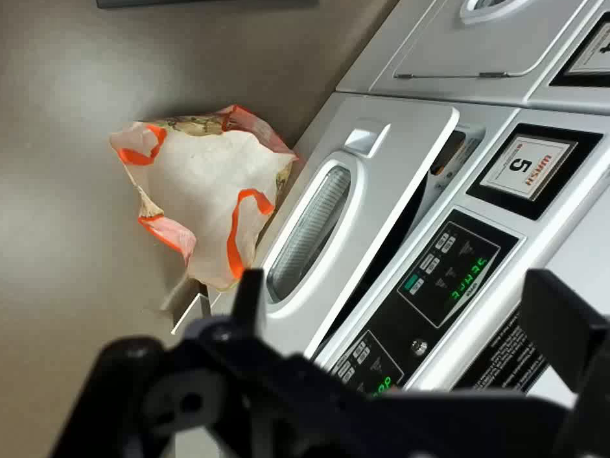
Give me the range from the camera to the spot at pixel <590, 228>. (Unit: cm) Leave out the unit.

47.7

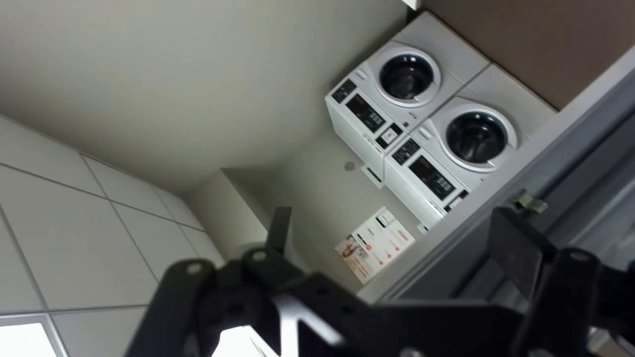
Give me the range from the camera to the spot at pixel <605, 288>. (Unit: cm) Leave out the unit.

11.2

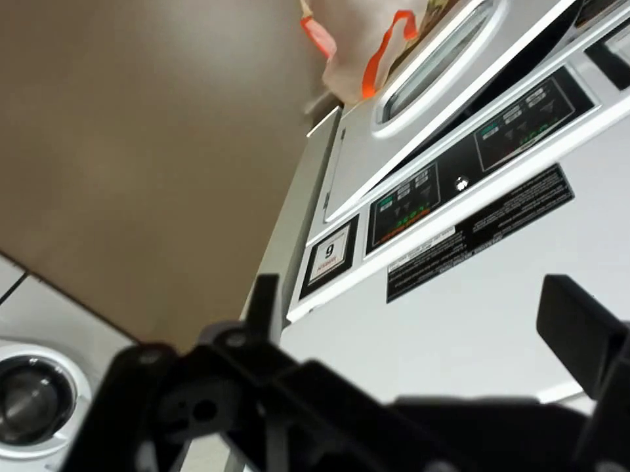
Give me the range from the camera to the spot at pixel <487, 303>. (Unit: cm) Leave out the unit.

44.0

